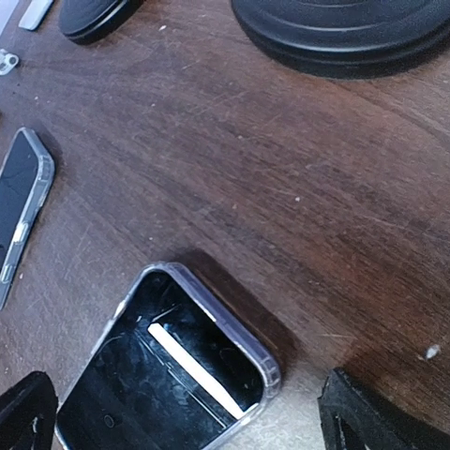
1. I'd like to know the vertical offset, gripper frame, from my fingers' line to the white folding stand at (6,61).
Roughly 13.8cm up.
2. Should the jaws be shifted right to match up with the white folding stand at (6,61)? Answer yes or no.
No.
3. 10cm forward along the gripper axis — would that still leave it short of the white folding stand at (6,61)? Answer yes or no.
Yes.
